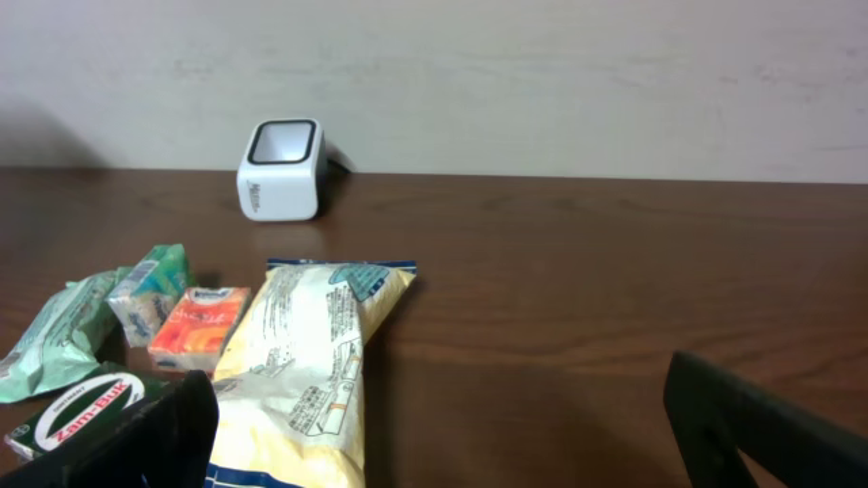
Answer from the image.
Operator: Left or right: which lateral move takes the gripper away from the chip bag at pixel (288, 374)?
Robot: right
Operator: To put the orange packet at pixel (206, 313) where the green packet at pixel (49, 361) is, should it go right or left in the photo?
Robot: left
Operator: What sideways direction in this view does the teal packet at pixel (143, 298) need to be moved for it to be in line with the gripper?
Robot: right
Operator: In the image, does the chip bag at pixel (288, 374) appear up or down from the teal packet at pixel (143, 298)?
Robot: down
